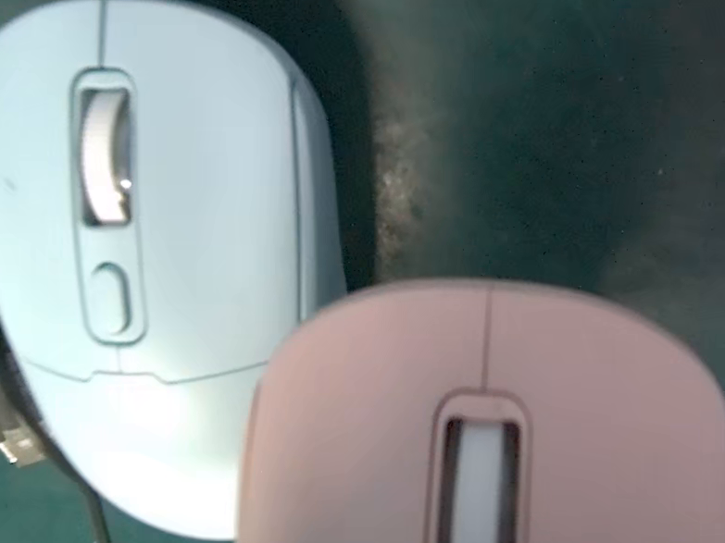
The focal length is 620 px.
the pink mouse at pixel (488, 415) camera depth	6.7 centimetres
the surface at (361, 103) depth estimate	11.8 centimetres
depth at the surface at (185, 358)	10.6 centimetres
the surface at (99, 84) depth estimate	10.0 centimetres
